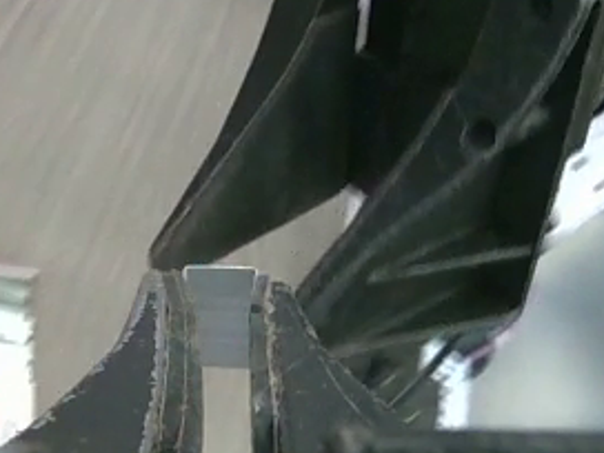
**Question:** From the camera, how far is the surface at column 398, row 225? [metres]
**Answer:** 0.218

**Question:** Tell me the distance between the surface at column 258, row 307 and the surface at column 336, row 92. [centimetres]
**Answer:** 15.1

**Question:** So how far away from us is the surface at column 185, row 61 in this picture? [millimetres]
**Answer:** 656

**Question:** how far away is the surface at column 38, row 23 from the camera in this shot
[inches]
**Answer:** 23.3

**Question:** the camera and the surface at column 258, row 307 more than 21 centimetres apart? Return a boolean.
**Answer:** False

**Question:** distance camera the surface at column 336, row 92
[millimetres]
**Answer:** 265

